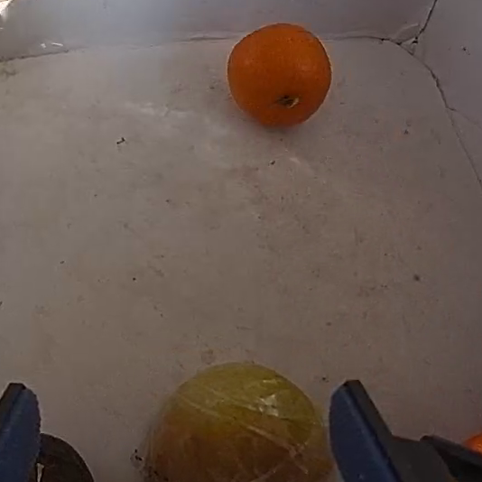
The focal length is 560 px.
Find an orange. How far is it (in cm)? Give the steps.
Pixel: (281, 75)
Edges: (227, 74), (330, 74)
Size in the image = 330 - 227 = 103 px
True size ~ 4.4 cm
Depth = focal length * true size / size in the image = 560 * 4.4 / 103 = 23.9 cm
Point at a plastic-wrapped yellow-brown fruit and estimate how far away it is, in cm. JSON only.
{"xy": [236, 461], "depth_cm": 15.7}
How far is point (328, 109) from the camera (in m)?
0.251
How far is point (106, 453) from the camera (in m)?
0.183
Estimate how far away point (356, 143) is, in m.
0.244
